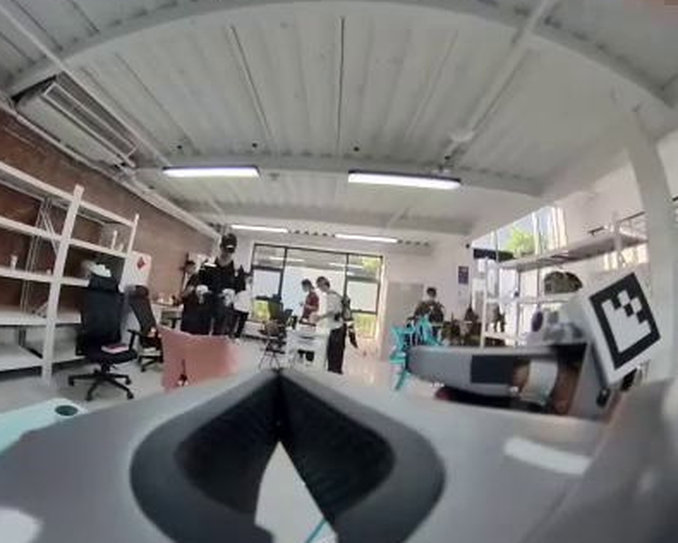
Prompt: Which is farther away in this picture, the surface at <124, 128> or the surface at <90, 121>?
Response: the surface at <124, 128>

Prompt: Which is farther away in this picture, the surface at <306, 339> or the surface at <395, 282>?
Response: the surface at <395, 282>

Prompt: Which is farther away in this picture, the surface at <272, 196> or the surface at <296, 83>?
Response: the surface at <272, 196>

Prompt: Estimate depth: the surface at <278, 200>. In m, please.
Response: ~4.32 metres

